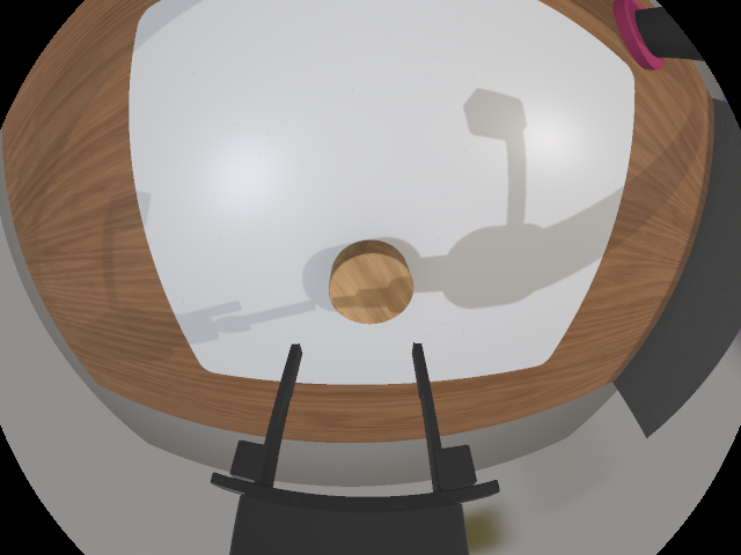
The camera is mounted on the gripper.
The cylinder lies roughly 1.9 in from the fingertips.
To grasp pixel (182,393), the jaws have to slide left.
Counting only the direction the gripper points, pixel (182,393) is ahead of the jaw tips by 2.1 in.
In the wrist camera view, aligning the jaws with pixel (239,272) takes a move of 3.9 in to the left and 0.6 in up.
